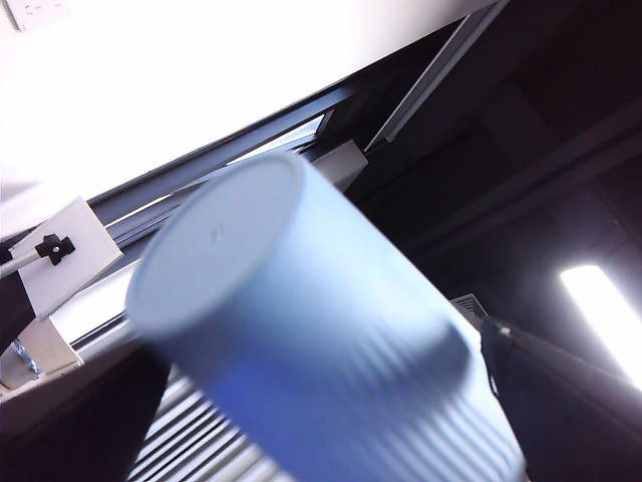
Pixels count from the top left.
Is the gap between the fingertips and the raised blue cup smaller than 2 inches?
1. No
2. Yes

2.

